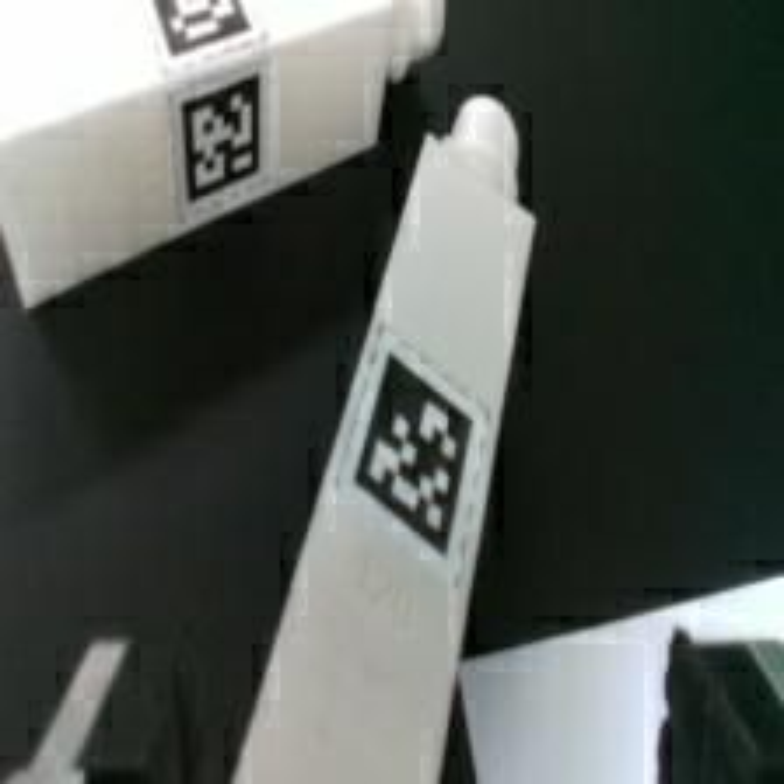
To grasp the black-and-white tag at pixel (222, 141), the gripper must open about 2.4 centimeters.
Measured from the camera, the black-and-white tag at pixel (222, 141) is 14.6 centimeters away.
